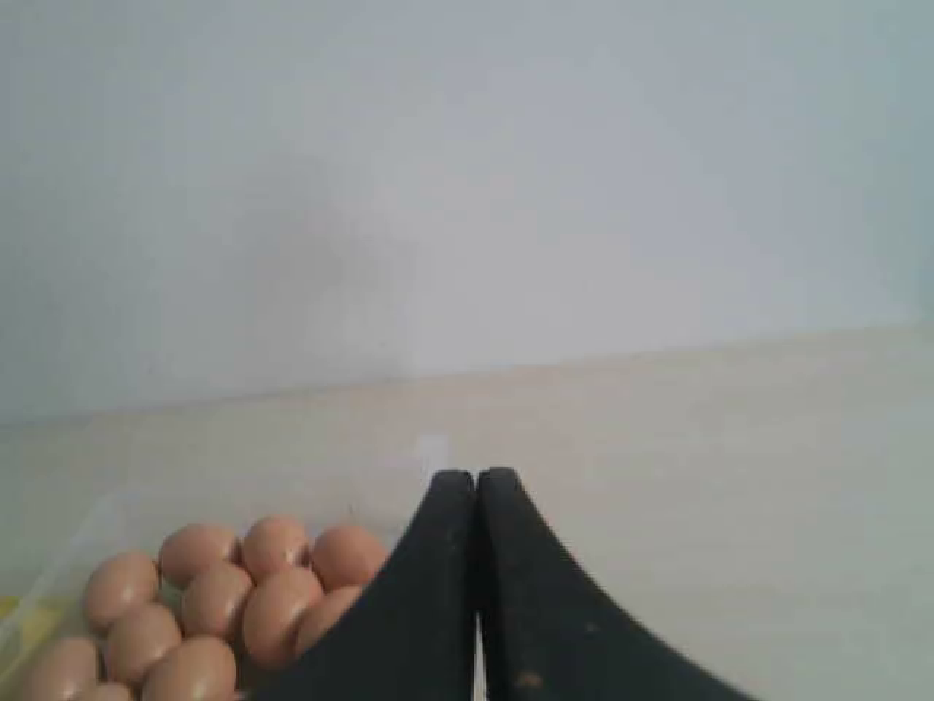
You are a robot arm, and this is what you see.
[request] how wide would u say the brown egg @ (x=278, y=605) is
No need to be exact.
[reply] approx. 3 centimetres
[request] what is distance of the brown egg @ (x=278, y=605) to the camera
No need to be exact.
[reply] approx. 40 centimetres
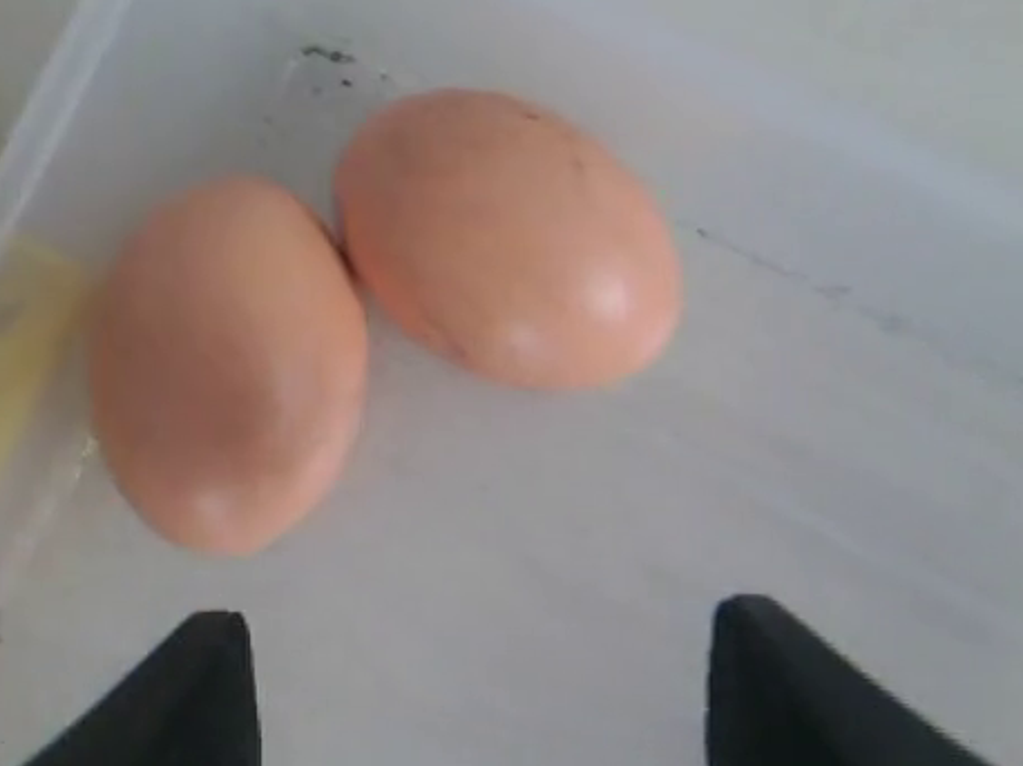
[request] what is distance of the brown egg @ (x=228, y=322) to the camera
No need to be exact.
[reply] approx. 16 centimetres
